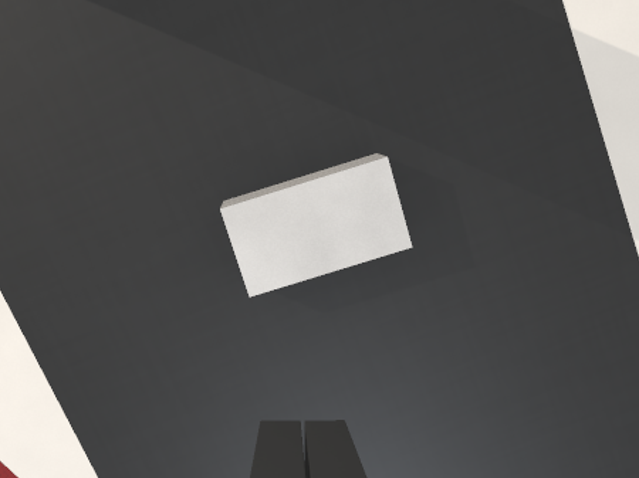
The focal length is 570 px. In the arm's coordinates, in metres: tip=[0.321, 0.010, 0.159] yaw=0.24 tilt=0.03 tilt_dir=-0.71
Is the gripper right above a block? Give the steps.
Block: pixel (315, 224)
Spot straight below the gripper: (283, 294)
Gap right in the picture ≈ 0.012 m
Gap up in the picture ≈ 0.035 m
Picture right, in the arm's axes = (cos(yaw), sin(yaw)) = (cos(0.24), sin(0.24)) = (0.971, 0.238)
Picture up, in the arm's axes = (-sin(yaw), cos(yaw)) = (-0.238, 0.971)
Move = gap right * picture right + gap up * picture up = 0.012 * (0.971, 0.238) + 0.035 * (-0.238, 0.971) = (0.003, 0.037) m
New position = tip + move = (0.321, 0.010) + (0.003, 0.037) = (0.324, 0.047) m
Distance to move = sqrt(0.003^2 + 0.037^2) = 0.037 m
Lined up (within 0.02 m)? 0.037 >= 0.02, so no
